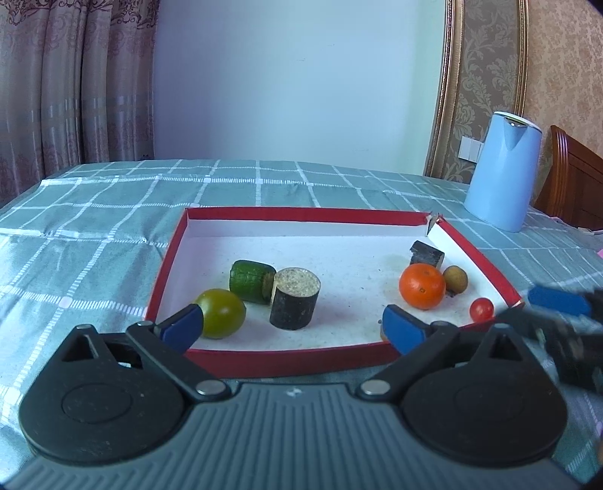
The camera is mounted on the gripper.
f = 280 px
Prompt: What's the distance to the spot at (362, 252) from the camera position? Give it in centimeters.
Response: 30.9 cm.

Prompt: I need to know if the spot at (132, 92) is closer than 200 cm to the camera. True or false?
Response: True.

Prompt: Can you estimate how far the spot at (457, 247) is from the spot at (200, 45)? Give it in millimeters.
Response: 1209 mm.

